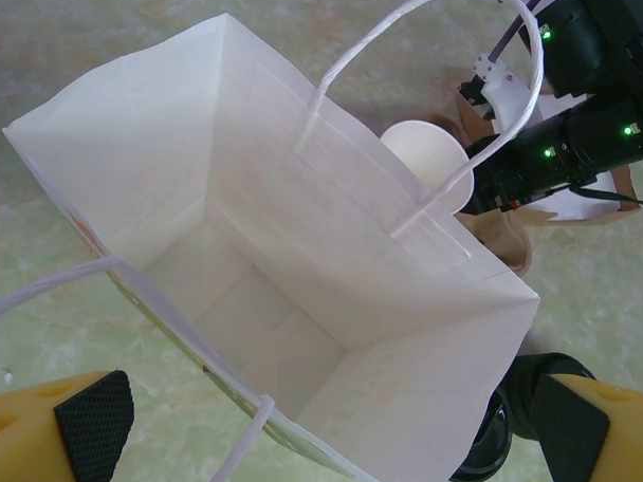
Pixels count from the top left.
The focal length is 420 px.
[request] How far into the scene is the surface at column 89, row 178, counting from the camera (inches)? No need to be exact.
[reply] 8in.
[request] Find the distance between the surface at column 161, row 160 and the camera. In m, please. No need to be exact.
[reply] 0.27m.
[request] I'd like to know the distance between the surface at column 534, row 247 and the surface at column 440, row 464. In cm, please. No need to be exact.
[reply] 45cm.
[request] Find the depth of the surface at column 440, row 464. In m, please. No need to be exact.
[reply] 0.17m.
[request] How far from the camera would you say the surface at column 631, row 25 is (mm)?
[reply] 249mm.
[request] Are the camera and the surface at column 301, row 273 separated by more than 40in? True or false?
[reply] False.
